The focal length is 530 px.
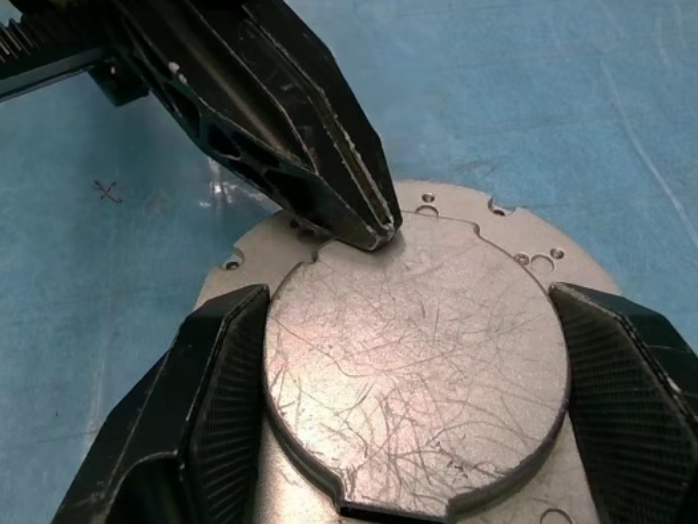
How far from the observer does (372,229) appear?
9.7 centimetres

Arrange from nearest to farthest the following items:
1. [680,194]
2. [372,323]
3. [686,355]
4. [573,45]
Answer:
1. [686,355]
2. [372,323]
3. [680,194]
4. [573,45]

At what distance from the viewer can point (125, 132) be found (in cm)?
17.8

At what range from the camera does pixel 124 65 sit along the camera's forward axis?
0.117 m

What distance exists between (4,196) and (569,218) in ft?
0.579

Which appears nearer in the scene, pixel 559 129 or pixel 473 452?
pixel 473 452

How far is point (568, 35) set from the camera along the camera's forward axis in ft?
0.723

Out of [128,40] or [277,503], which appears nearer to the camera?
[277,503]

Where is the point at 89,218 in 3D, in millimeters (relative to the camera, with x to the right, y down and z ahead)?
(-78, -13, 158)

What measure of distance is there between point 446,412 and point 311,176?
4.7 centimetres

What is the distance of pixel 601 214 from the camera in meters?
0.166

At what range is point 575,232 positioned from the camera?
0.161m

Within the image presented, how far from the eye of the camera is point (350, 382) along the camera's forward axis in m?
0.087

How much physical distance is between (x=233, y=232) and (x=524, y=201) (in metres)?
0.092

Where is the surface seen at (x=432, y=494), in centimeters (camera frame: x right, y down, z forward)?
(1.2, 3.4, 7.6)

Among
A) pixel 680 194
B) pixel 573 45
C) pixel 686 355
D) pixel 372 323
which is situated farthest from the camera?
pixel 573 45

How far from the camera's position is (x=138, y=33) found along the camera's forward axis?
99 millimetres

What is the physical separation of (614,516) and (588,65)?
185 mm

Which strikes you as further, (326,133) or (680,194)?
(680,194)

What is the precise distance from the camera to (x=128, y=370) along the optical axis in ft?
0.433

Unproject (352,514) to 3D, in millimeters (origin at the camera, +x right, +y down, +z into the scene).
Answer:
(1, 37, 78)

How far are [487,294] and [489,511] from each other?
0.036 meters

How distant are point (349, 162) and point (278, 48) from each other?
2.7cm
